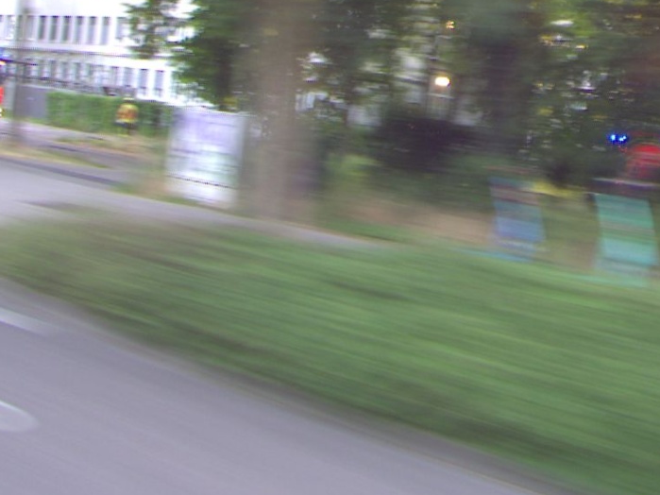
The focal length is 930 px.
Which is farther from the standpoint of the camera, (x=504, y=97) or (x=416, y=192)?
(x=416, y=192)

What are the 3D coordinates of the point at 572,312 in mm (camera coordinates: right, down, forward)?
(1347, 343, 5104)

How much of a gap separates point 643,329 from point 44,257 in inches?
190

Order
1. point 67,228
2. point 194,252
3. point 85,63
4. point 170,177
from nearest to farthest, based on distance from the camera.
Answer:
1. point 194,252
2. point 67,228
3. point 170,177
4. point 85,63

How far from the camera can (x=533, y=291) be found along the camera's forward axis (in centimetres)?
573

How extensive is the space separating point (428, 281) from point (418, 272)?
123mm

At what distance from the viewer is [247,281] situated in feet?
20.3

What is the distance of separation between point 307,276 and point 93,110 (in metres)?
43.5

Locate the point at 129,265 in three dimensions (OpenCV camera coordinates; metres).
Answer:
(-1.40, 0.11, 6.84)

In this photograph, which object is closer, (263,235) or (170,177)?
(263,235)

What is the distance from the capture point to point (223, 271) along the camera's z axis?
21.0ft

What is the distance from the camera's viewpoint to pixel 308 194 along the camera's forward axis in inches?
542

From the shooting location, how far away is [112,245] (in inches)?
297

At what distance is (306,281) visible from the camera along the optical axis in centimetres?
613

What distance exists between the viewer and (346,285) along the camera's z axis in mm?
6093

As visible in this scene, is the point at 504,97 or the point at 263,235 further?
the point at 504,97

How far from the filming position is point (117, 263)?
7.12 metres

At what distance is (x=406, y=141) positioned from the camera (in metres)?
16.9

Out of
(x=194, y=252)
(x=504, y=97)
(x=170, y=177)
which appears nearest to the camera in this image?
(x=194, y=252)

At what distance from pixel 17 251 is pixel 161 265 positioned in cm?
139

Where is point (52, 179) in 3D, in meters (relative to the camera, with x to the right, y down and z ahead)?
(-4.90, -1.22, 17.30)

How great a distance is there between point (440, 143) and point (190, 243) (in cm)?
1151

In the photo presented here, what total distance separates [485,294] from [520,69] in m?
9.39
